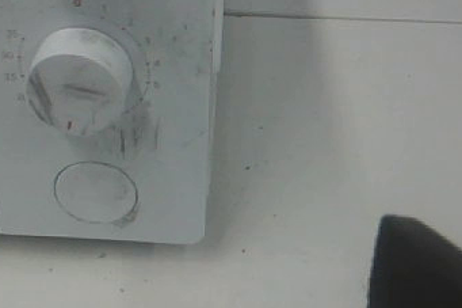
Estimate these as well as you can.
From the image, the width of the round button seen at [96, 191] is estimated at 4 cm.
